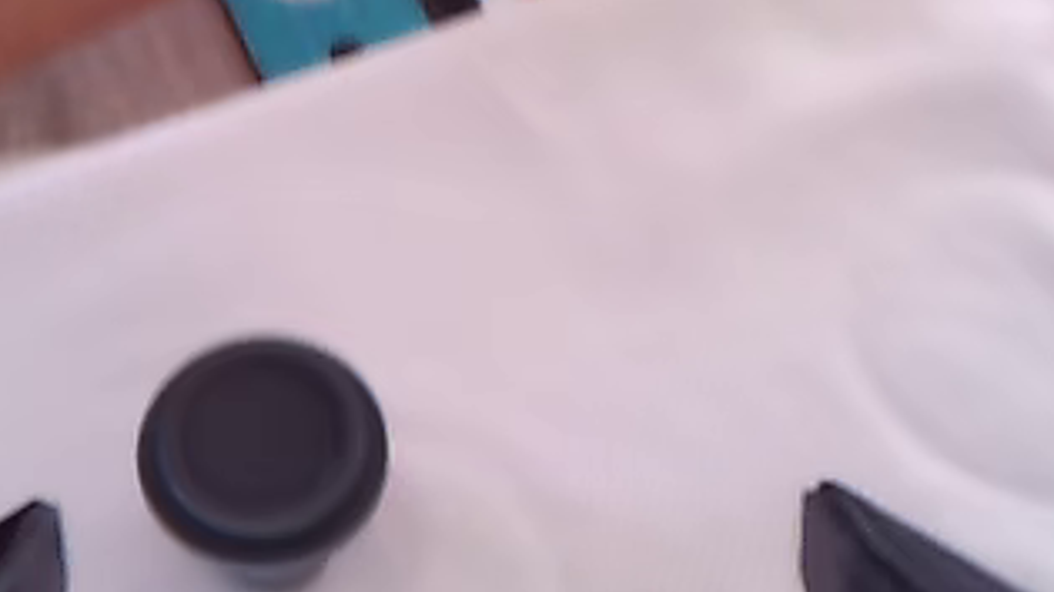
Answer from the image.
check: width of the capsule < 4.9 cm?
Answer: Yes
how far is it the capsule seen at (x=262, y=453) to the white-clothed worktop seen at (x=791, y=225)
Answer: 12.2 cm
